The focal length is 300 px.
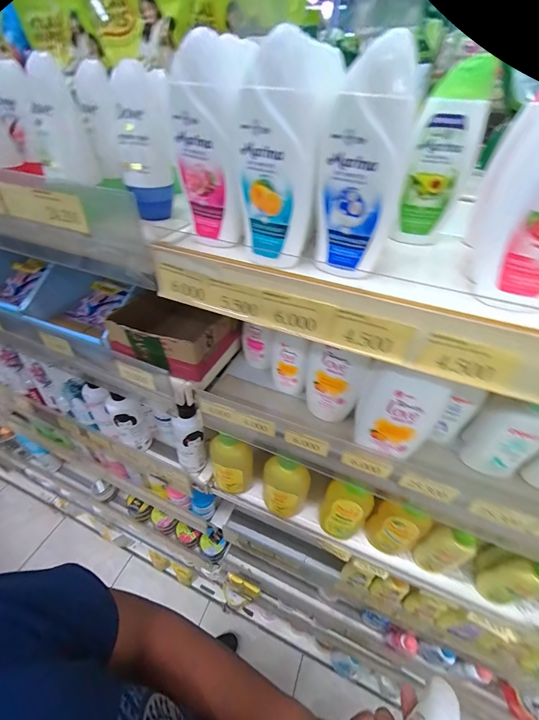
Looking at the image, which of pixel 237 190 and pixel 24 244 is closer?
pixel 237 190

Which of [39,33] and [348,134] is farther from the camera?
[39,33]

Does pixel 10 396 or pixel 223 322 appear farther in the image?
pixel 10 396

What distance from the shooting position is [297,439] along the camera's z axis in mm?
347

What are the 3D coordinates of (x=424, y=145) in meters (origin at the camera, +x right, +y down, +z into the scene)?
(0.121, -0.166, 0.231)

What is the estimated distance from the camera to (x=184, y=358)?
0.334 meters

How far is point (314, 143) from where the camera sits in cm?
18.5

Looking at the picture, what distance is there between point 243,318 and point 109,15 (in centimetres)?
58.8

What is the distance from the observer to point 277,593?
2.789 ft

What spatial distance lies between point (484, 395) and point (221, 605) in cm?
130.1

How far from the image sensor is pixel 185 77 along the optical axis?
189mm

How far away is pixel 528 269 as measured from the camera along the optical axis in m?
0.182

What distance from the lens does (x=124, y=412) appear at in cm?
48.7

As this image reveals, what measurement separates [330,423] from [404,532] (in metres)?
0.179

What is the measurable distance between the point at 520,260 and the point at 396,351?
0.295 ft

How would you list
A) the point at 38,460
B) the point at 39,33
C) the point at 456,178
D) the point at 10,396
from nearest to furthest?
the point at 456,178 < the point at 39,33 < the point at 10,396 < the point at 38,460

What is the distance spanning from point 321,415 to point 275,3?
69.2 centimetres

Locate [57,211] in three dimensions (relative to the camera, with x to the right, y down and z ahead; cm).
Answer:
(-18.4, -12.9, 25.9)

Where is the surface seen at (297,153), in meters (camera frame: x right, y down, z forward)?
(0.018, -0.128, 0.184)

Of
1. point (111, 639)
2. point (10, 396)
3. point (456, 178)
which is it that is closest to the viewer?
point (456, 178)

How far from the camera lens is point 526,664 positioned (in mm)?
497

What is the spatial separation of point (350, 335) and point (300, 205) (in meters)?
0.095

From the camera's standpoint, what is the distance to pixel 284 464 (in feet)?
1.405
